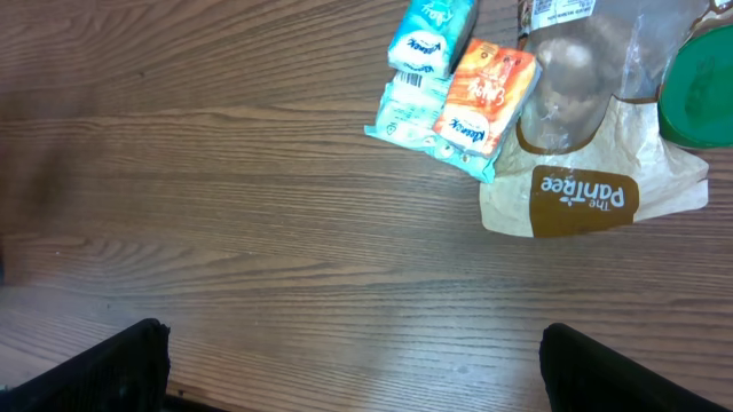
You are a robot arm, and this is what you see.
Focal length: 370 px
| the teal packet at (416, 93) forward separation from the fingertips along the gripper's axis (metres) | 0.253 |
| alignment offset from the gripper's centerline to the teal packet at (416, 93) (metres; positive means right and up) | (0.043, 0.026) |
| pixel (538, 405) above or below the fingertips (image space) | below |
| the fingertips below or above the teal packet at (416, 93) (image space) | below |
